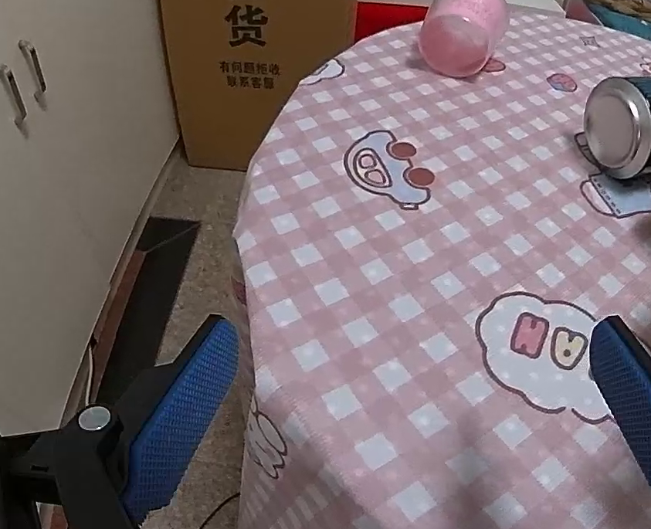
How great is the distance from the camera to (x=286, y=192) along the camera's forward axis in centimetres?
25.2

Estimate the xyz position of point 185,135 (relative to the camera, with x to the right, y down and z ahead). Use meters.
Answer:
(-0.390, -0.334, 1.225)

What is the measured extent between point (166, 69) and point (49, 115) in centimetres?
48.3

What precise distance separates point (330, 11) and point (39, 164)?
2.157ft

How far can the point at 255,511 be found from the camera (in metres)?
0.265

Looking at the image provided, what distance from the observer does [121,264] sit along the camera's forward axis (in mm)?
1023

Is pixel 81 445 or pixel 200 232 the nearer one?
pixel 81 445

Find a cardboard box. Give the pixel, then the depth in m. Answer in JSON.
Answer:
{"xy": [250, 1], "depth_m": 0.898}

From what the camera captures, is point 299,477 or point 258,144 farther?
point 258,144

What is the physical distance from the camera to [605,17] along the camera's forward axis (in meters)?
1.102

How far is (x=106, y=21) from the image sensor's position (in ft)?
2.496

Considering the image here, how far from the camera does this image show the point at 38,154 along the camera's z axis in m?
0.655

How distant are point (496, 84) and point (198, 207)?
1007 millimetres

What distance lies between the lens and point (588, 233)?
0.754 ft

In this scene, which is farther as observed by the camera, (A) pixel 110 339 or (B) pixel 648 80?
(A) pixel 110 339

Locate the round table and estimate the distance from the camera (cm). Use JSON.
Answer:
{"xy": [413, 233], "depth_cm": 23.3}

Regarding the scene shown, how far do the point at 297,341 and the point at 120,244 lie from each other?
0.919 metres

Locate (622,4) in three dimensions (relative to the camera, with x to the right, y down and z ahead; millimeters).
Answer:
(906, -797, 1100)

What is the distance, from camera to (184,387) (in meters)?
0.096
